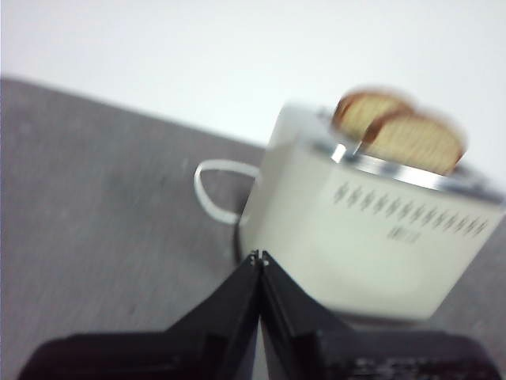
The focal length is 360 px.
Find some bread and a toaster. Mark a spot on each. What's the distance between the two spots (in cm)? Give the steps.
Bread: at (411, 142), depth ≈ 33.0 cm
Toaster: at (371, 246), depth ≈ 34.3 cm
Offset in the image plane ≈ 10.2 cm
Depth offset = 34.3 - 33.0 = 1.3 cm
Total distance = √(offset in the image plane² + depth offset²) = √(10.2² + 1.3²) = 10.3 cm
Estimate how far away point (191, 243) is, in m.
0.430
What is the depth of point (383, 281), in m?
0.368
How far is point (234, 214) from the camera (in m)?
0.523
